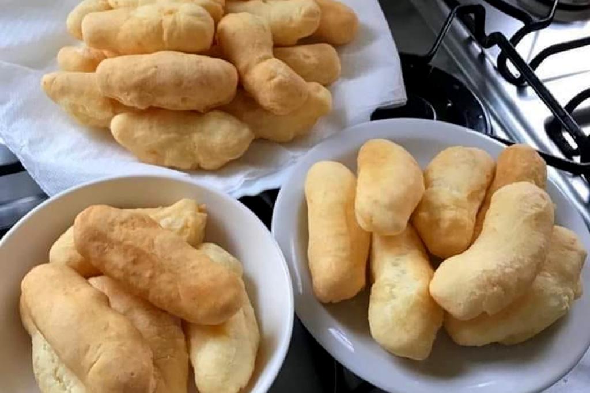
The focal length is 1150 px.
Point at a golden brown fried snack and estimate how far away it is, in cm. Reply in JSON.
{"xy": [156, 265], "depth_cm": 72.3}
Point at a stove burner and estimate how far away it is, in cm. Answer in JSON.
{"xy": [437, 98], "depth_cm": 97.4}
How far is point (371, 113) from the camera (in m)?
0.929
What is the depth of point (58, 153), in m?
0.872
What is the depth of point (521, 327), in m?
0.766
